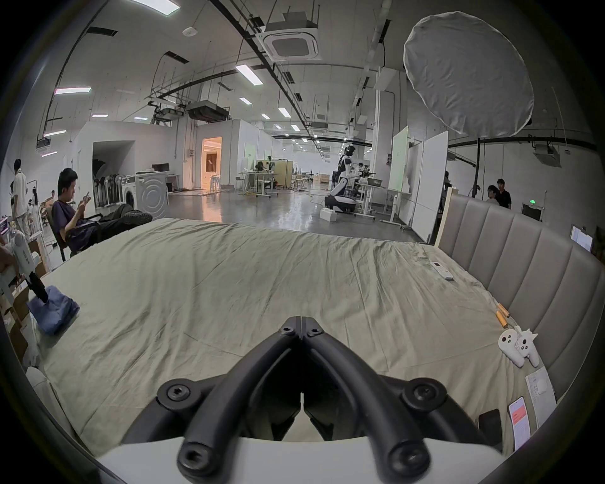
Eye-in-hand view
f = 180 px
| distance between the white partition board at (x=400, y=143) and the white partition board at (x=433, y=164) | 152 cm |
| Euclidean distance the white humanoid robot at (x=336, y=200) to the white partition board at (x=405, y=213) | 158 cm |
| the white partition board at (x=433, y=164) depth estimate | 219 cm |
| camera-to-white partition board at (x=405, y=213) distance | 350 cm |
